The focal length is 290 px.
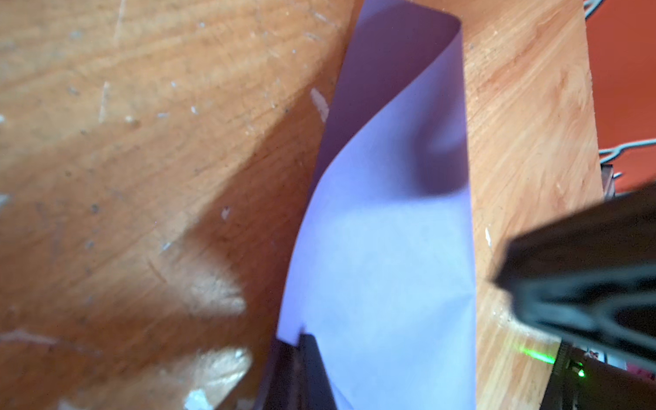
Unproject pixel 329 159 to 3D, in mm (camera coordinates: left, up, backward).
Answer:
(0, 15, -103)

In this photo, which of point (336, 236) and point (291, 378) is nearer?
point (291, 378)

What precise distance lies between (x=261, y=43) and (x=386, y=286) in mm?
94

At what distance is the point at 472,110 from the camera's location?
17.7 centimetres

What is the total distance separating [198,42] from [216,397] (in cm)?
9.2

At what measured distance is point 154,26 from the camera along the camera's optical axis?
0.211 ft

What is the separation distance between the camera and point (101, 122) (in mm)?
59

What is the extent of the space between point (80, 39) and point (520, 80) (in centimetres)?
26.3

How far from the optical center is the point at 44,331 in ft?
0.18

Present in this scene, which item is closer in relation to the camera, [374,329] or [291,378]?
[291,378]

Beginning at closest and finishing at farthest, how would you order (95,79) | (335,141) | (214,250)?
(95,79) < (214,250) < (335,141)

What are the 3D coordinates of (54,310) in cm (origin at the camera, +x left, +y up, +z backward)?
(5.7, -2.1, -5.6)

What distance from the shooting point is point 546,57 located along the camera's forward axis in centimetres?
26.3

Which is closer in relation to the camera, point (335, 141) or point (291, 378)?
point (291, 378)

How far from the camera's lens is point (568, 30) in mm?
304

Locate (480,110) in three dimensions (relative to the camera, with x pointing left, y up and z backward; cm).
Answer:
(-9.0, 5.4, -18.3)

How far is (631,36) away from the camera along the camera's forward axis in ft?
1.28

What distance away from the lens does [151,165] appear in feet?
0.22

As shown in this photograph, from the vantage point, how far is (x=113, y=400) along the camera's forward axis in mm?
65

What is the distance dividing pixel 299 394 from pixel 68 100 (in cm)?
8.1

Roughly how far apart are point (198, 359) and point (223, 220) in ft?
0.12

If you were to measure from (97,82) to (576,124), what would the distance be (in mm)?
423

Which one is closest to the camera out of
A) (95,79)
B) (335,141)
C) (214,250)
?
(95,79)
